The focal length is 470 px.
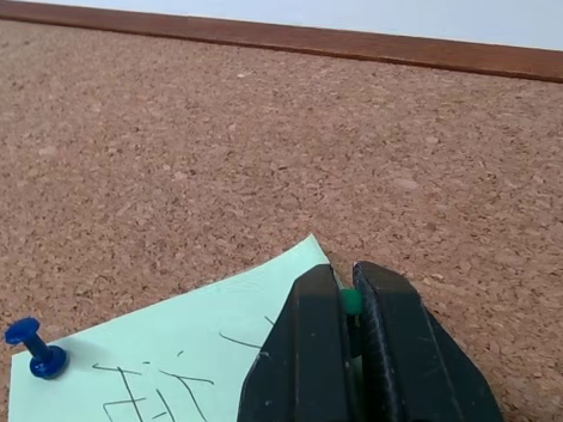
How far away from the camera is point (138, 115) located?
175 mm

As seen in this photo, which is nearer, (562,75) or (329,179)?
(329,179)

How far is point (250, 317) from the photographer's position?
107 millimetres

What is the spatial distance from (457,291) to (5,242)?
4.85 inches

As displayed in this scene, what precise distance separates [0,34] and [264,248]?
213mm

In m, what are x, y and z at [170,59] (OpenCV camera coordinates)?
(-0.047, -0.064, 0.204)

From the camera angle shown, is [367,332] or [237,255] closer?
[367,332]

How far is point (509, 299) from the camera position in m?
0.103

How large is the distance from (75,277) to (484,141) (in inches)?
4.84

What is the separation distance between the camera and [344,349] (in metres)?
0.067

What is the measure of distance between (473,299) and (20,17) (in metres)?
0.267

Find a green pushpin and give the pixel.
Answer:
(348,300)

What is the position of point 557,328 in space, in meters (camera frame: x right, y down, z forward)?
(0.059, 0.025, 0.096)

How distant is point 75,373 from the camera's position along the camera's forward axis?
10.2 cm

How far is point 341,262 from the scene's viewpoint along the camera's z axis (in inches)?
4.55

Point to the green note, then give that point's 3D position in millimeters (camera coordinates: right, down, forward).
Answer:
[160, 410], at (-25, 41, 94)

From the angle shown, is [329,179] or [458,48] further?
[458,48]

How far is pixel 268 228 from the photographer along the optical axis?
0.415 feet

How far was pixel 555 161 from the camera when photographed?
0.434 ft
